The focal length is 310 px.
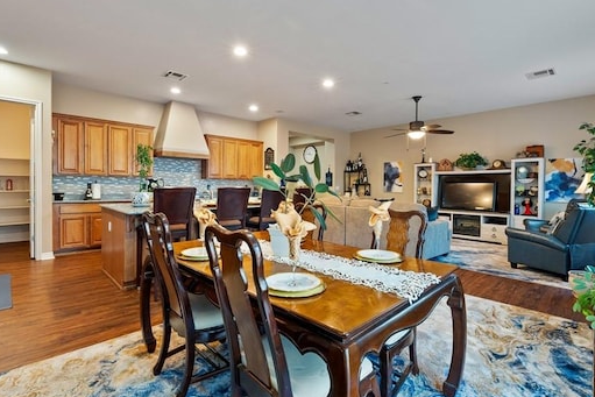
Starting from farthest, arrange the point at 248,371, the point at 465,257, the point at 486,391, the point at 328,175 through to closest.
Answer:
the point at 328,175, the point at 465,257, the point at 486,391, the point at 248,371

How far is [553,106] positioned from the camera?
595 cm

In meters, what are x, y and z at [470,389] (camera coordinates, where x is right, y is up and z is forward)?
(1.01, -1.11, 1.92)

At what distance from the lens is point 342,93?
5.39 meters

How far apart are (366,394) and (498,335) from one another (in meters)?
1.90

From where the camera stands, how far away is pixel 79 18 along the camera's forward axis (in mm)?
2860

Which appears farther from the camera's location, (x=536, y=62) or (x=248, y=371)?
(x=536, y=62)

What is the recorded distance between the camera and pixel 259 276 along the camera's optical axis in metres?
1.00

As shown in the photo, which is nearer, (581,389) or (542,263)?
(581,389)

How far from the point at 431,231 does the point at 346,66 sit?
2.76 m

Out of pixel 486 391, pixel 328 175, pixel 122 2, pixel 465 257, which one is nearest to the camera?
pixel 486 391

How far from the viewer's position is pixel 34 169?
171 inches

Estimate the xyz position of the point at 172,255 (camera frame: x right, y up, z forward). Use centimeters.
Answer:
(-63, -28, 156)

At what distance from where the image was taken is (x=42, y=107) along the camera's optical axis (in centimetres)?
427

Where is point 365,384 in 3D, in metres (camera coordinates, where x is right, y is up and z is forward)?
(0.26, -0.71, 1.24)

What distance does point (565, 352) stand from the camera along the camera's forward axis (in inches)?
92.1

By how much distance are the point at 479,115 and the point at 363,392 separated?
285 inches

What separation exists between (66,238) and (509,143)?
8.36 metres

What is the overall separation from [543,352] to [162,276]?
266cm

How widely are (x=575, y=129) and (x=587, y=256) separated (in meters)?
2.88

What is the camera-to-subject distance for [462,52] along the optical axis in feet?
12.1

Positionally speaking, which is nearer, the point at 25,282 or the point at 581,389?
the point at 581,389

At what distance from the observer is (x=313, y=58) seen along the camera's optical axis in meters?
3.87
